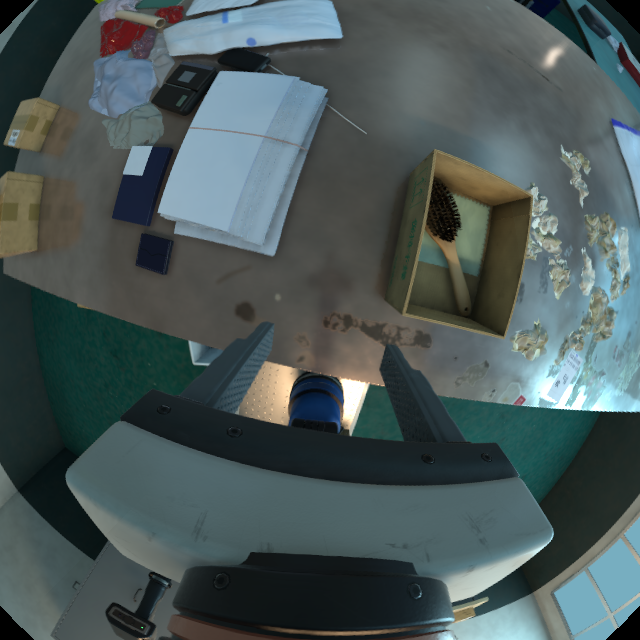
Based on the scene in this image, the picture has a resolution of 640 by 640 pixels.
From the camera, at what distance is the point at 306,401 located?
2.641 feet

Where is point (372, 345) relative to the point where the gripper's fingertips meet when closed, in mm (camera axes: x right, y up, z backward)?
(79, -20, -210)

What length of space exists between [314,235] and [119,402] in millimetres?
1980

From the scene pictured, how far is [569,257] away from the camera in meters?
0.354

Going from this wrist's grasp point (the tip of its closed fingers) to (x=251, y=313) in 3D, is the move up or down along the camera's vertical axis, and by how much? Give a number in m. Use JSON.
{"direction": "up", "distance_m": 0.033}

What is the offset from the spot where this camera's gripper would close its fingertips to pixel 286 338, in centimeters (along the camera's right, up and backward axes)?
(-6.2, -0.8, -21.3)

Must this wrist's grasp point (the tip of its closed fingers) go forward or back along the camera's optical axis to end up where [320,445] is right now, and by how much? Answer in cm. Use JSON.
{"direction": "back", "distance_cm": 13.9}

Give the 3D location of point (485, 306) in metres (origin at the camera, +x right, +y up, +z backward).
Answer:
(0.262, 0.021, -0.351)

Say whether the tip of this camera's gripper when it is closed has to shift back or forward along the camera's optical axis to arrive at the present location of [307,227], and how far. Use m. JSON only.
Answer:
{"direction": "forward", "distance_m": 0.169}

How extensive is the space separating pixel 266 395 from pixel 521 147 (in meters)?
1.160

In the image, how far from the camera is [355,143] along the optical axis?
339 mm

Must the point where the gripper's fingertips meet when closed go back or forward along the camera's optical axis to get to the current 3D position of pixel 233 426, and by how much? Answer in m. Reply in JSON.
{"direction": "back", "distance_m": 0.138}

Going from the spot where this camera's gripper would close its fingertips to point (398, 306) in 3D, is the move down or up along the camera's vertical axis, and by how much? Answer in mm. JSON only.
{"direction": "up", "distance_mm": 39}

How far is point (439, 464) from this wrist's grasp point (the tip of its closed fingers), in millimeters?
147

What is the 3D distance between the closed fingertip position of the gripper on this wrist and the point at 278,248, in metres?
0.233

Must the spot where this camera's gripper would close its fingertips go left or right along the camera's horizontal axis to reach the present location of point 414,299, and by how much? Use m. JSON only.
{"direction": "right", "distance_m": 0.144}

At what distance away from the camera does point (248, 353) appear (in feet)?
0.467

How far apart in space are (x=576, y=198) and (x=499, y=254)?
0.330m

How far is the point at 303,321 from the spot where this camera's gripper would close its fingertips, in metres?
0.208

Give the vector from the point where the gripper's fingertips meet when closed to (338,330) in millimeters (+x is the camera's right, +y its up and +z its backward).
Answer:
(23, 5, -206)
